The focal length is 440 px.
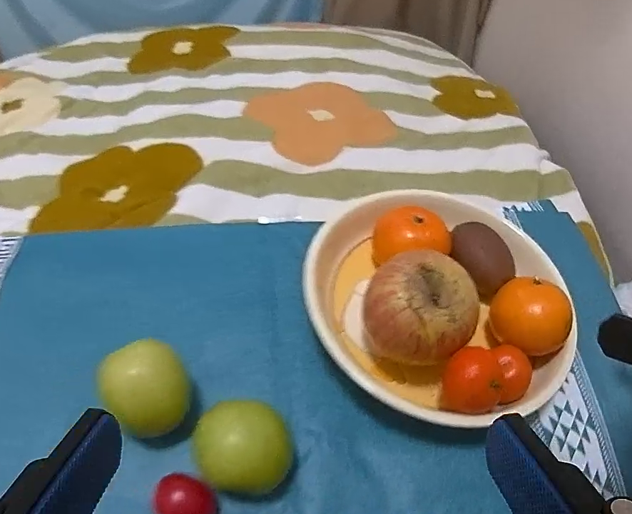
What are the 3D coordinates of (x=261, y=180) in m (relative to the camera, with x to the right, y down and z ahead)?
(-0.087, -0.123, 0.696)

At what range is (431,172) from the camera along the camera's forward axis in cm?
74.2

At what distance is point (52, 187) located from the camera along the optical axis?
0.658m

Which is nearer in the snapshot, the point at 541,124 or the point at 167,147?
the point at 167,147

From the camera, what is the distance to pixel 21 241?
330 mm

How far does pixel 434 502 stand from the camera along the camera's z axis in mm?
223

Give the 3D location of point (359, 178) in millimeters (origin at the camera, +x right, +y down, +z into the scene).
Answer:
(72, -131, 723)

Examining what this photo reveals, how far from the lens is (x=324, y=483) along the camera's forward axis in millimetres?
228

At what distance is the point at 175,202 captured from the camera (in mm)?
626

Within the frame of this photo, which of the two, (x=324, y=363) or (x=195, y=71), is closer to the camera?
(x=324, y=363)

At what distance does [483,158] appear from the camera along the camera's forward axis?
0.771 meters

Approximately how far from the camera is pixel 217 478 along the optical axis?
19.3cm

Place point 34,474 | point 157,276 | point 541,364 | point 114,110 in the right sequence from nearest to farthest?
point 34,474 → point 541,364 → point 157,276 → point 114,110

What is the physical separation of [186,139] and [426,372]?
623mm

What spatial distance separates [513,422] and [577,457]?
221 millimetres

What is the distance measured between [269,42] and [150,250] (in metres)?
0.870

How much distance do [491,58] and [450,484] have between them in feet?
4.472

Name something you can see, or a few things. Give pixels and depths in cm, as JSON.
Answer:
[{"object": "small red fruit", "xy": [185, 499], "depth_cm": 19.3}, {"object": "bowl", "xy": [319, 310], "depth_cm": 26.9}]
